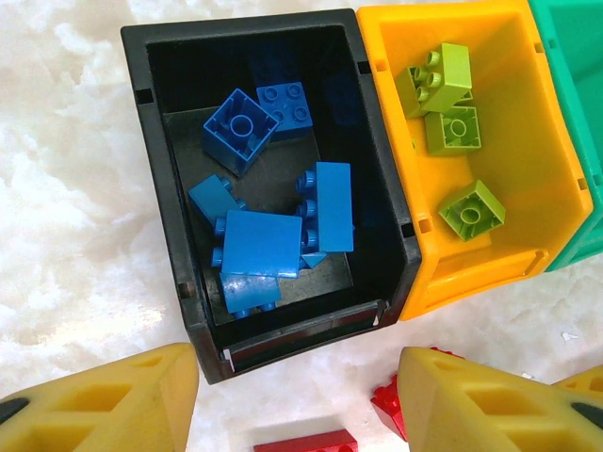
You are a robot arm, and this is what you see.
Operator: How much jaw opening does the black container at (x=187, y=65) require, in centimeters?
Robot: 11.8 cm
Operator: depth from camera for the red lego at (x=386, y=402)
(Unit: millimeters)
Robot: Its depth is about 237 mm.
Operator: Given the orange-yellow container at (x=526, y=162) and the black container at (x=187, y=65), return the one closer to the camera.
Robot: It looks like the black container is nearer.
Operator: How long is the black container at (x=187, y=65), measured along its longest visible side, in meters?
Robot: It measures roughly 0.181 m.
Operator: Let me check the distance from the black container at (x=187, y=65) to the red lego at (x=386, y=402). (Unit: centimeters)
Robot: Around 23.3 cm, point to point.
